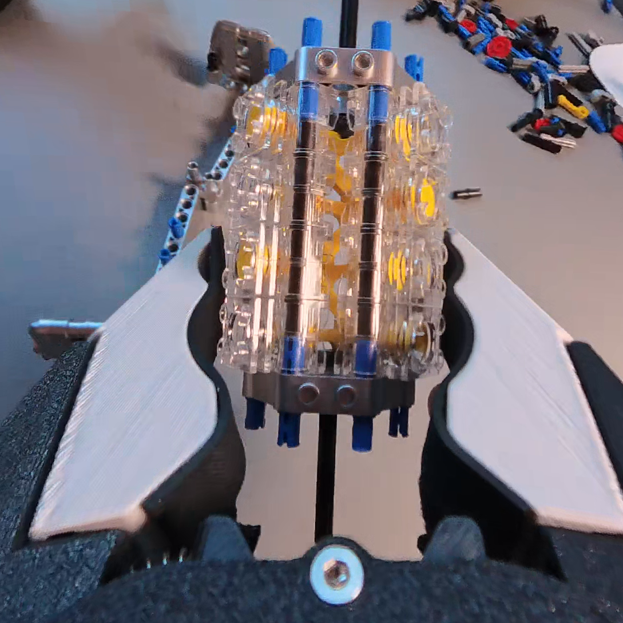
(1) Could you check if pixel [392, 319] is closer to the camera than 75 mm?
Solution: no
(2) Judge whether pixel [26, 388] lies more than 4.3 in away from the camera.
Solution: yes
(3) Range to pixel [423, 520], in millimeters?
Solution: Roughly 182 mm.
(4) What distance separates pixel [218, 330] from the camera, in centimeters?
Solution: 10.7 cm from the camera.
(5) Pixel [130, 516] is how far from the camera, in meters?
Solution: Looks like 0.065 m.
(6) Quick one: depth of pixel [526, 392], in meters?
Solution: About 0.079 m from the camera.
